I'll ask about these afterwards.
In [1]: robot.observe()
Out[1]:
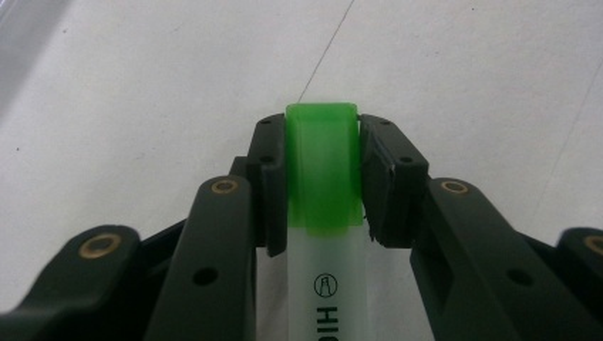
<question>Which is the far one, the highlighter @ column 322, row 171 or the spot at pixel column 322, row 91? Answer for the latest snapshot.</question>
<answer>the spot at pixel column 322, row 91</answer>
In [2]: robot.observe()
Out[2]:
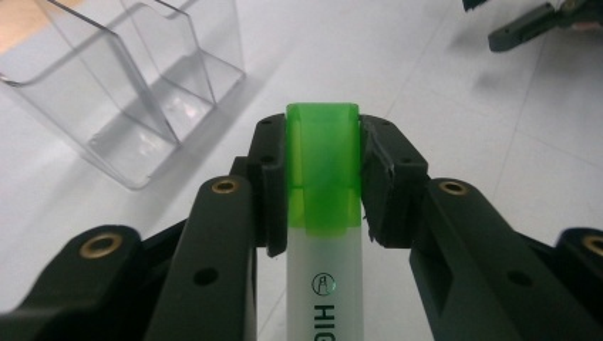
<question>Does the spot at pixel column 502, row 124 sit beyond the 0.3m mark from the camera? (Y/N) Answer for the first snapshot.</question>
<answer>N</answer>
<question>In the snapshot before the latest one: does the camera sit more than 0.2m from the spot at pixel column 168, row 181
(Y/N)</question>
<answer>N</answer>
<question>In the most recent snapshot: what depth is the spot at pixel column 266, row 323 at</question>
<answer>~0.172m</answer>
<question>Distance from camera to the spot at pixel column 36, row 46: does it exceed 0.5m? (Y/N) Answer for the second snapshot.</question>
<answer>N</answer>
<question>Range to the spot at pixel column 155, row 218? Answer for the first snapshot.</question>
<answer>~0.107m</answer>
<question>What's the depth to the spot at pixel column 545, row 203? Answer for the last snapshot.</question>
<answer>~0.213m</answer>
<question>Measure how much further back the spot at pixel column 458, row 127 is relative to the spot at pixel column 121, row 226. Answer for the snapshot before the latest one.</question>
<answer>~0.045m</answer>
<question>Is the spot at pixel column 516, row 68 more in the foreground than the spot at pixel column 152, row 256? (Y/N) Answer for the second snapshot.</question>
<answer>N</answer>
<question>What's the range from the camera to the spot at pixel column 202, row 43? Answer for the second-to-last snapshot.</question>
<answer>~0.114m</answer>
